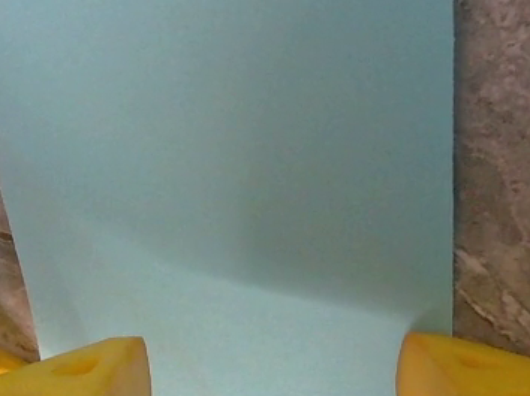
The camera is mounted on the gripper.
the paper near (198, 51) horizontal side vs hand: Left
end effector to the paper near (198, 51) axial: 2 centimetres
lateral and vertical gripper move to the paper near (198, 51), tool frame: Left by 1 centimetre, up by 4 centimetres
